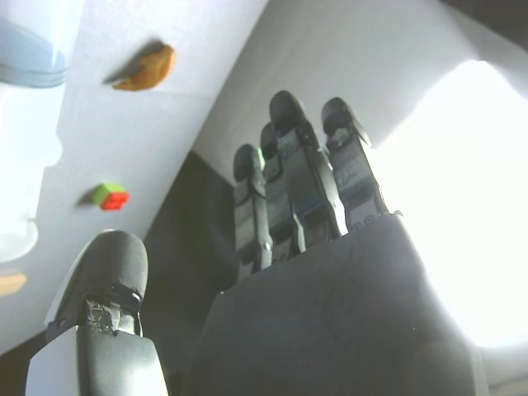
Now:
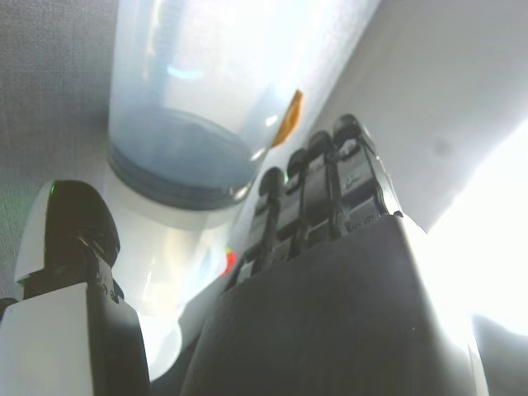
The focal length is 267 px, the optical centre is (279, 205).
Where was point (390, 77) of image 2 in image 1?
[301, 69]
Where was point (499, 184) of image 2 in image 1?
[385, 175]
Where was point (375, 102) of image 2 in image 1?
[289, 90]
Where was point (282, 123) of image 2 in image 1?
[153, 72]
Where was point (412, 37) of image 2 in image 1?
[318, 36]
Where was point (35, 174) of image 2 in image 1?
out of view
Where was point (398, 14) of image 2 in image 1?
[308, 14]
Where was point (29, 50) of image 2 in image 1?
out of view
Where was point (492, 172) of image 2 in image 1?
[378, 163]
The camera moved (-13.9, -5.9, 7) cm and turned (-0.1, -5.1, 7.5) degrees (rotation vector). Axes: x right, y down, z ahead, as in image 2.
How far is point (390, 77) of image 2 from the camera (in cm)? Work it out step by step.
Same point in image 1: (301, 69)
Lens distortion: small
With the camera's turn undone = (301, 69) rotated by (0.1, 5.1, -7.5) degrees = (307, 64)
Disparity in x = 307 - 390 = -83 px
Pixels from centre = 307 - 279 = 28 px
Depth = (focal length · move right - pixels from centre · move ahead) / disparity = (267 · (-13.9) - 28 · 7) / (-83) = (-3711.3 - 196) / (-83) = -3907.3 / (-83) = 47.1 cm
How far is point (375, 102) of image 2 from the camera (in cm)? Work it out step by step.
Same point in image 1: (289, 90)
Lens distortion: small
With the camera's turn undone = (289, 90) rotated by (0.1, 5.1, -7.5) degrees = (298, 87)
Disparity in x = 298 - 375 = -77 px
Pixels from centre = 298 - 279 = 19 px
Depth = (focal length · move right - pixels from centre · move ahead) / disparity = (267 · (-13.9) - 19 · 7) / (-77) = (-3711.3 - 133) / (-77) = -3844.3 / (-77) = 49.9 cm
